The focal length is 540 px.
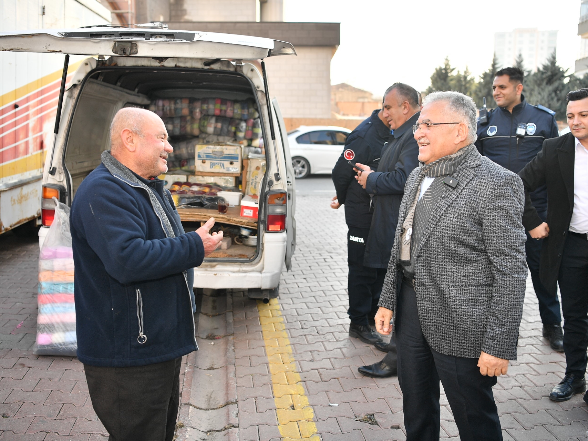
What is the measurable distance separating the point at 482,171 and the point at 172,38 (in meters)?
2.22

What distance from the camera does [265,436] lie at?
308 cm

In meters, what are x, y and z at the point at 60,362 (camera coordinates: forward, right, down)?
(3.87, -1.68, 1.02)

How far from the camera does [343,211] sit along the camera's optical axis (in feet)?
34.7

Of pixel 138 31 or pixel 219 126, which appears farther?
pixel 219 126

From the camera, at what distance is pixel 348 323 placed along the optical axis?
15.8ft

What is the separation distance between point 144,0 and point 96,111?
19282 millimetres

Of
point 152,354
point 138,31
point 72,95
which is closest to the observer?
point 152,354

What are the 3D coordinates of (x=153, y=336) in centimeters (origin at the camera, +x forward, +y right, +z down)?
(214, -56, 46)

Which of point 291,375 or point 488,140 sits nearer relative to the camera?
point 291,375

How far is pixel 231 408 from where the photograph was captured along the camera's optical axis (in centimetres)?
339

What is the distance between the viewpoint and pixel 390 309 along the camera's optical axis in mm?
2630

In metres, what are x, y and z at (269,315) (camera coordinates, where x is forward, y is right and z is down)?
(5.08, -0.23, 0.90)

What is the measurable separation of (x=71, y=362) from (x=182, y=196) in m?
2.27

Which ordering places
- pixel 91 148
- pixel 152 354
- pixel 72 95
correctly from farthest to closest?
pixel 91 148 > pixel 72 95 > pixel 152 354

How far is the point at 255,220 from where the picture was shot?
16.6ft

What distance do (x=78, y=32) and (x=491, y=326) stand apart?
3.00 m

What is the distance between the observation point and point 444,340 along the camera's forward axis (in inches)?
92.2

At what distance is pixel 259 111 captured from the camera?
14.6ft

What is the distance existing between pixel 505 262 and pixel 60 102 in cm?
344

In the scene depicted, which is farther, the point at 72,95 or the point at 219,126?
the point at 219,126

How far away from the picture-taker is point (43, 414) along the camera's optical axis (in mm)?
3180

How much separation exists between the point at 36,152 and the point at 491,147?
17.8 ft
